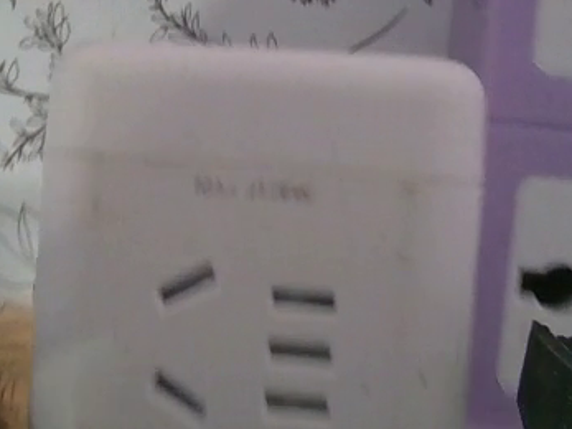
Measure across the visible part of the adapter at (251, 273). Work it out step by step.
Actual size ~ 5.4 cm
Endpoints: (41, 258), (471, 289)
Size in pixels = sqrt((471 - 41)**2 + (289 - 258)**2) = 431 px
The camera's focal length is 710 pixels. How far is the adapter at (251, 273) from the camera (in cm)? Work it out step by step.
Distance from the camera = focal length * actual size / size in pixels = 710 * 5.4 / 431 = 8.9 cm
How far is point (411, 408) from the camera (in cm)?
8.4
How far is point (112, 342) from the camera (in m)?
0.087
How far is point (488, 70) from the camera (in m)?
0.109
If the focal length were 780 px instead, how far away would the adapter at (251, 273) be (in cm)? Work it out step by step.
Distance from the camera = focal length * actual size / size in pixels = 780 * 5.4 / 431 = 9.8 cm
